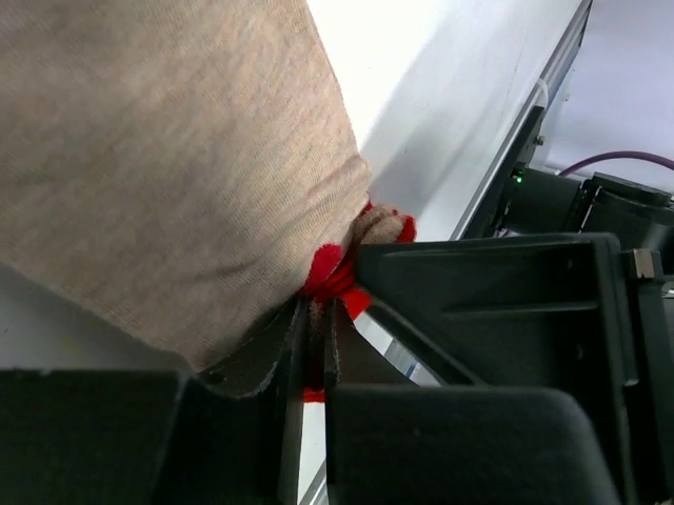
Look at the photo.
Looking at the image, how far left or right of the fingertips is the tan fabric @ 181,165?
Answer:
Left: 2.6 cm
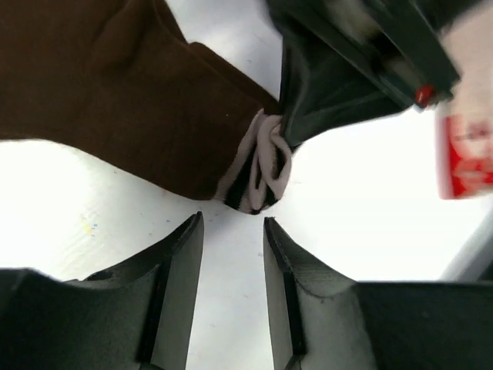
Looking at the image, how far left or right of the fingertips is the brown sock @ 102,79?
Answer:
Left: 7.4 cm
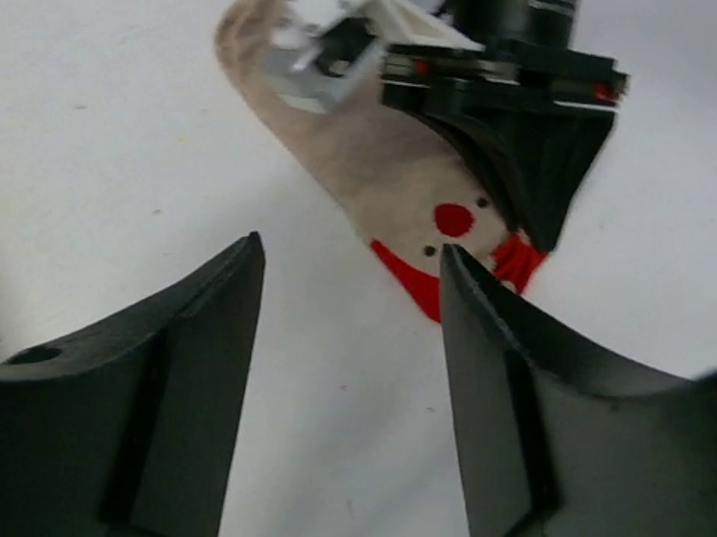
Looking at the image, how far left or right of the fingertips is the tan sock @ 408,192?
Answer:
Right: 2.3 cm
